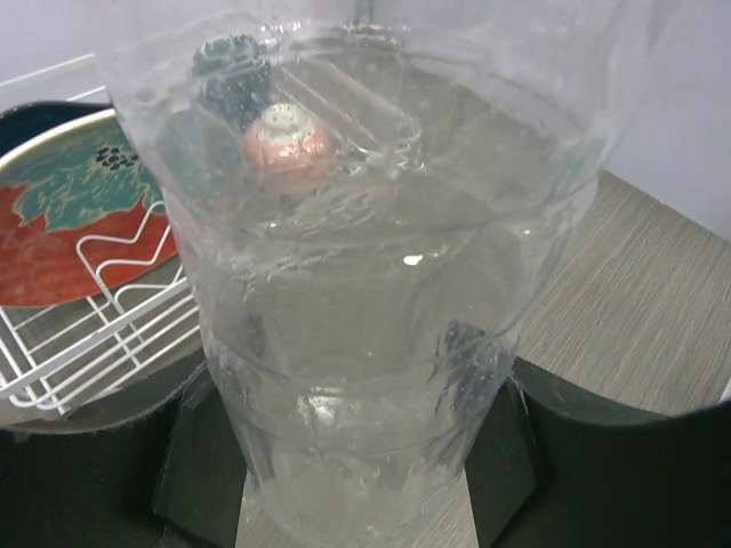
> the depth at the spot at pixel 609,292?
481 millimetres.
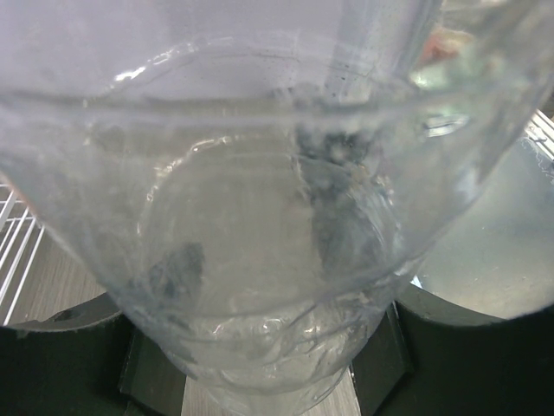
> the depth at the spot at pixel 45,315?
403 millimetres.
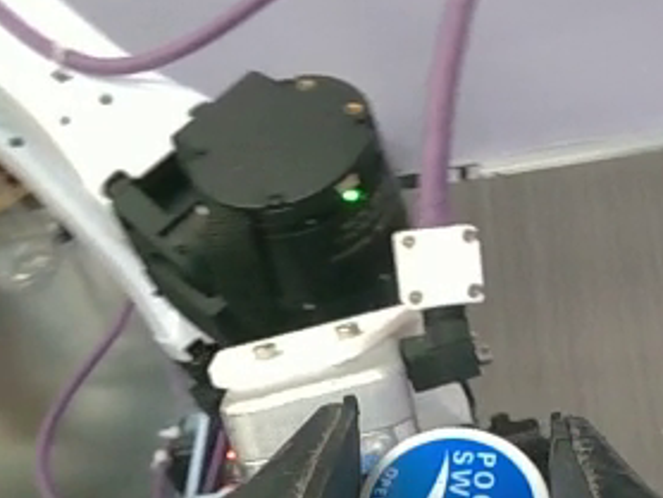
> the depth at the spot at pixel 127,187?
381 millimetres.
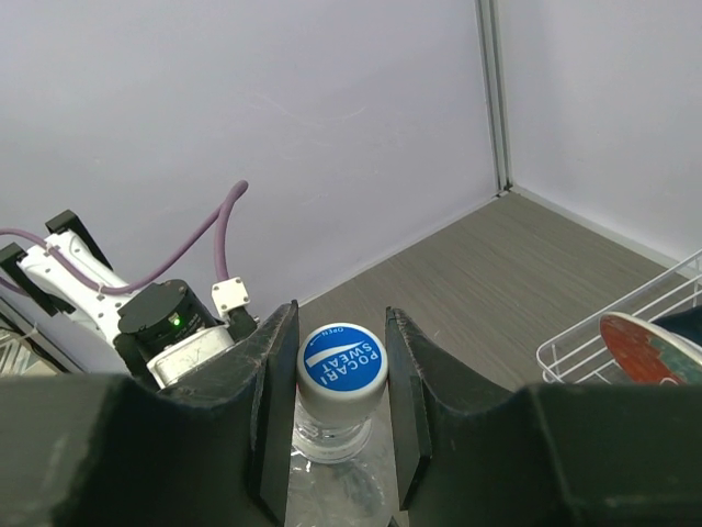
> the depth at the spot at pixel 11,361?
951 millimetres.
